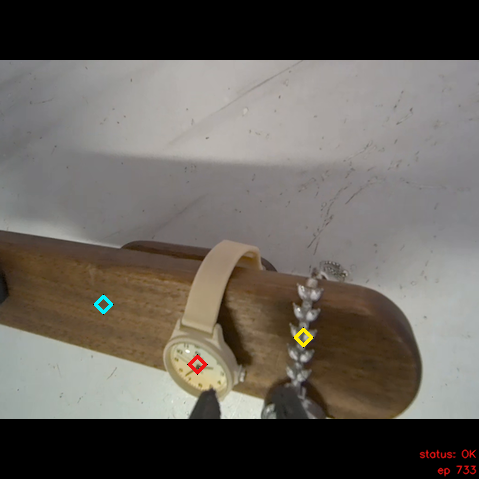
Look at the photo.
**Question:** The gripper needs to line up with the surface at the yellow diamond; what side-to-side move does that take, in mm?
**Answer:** right: 21

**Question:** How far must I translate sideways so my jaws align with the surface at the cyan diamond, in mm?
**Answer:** left: 69

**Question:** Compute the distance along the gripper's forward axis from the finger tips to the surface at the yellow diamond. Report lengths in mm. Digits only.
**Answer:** 24

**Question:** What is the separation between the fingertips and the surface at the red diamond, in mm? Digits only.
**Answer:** 38

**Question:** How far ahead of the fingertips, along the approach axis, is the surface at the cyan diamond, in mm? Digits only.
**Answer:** 57

